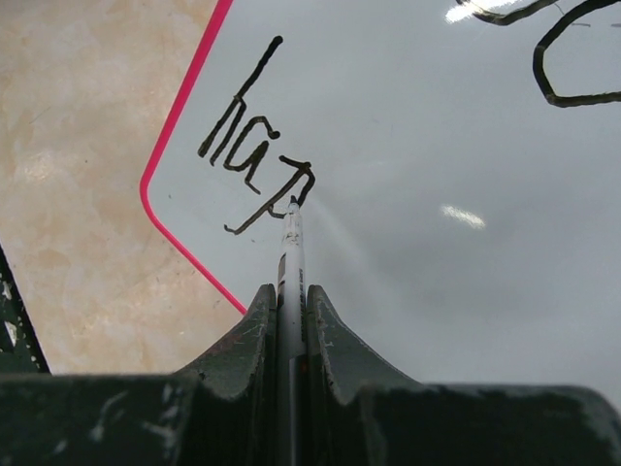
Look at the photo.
The image puts the white marker @ (289, 254) at a depth of 15.1cm.
Looking at the spot at pixel (245, 300) and the spot at pixel (382, 430), the one further back is the spot at pixel (245, 300).
The estimated distance from the spot at pixel (156, 316) to the white marker @ (289, 254) is 19.2cm.
Of the spot at pixel (274, 212) and the spot at pixel (41, 32), the more distant from the viewpoint is the spot at pixel (41, 32).
The distance between the camera and the spot at pixel (419, 43) comes out to 15.0cm.
From the look of it, the spot at pixel (294, 307) is 12.0cm from the camera.
